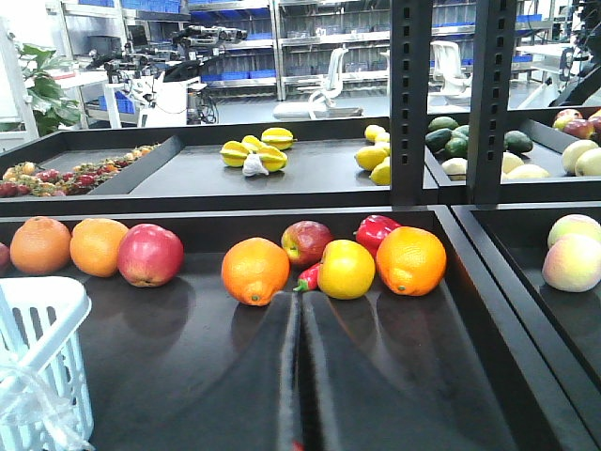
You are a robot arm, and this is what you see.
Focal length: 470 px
Toward the brighter red apple at (x=151, y=251): must the dark red apple at (x=305, y=239) shift left or right in the frame? Left.
is the orange fruit at (x=255, y=267) less than 7 inches across Yes.
To get to the brighter red apple at (x=151, y=251), must the orange fruit at (x=255, y=267) move right or left in the picture? Left.
Based on the image, is the brighter red apple at (x=151, y=251) more than 7 inches across? No.
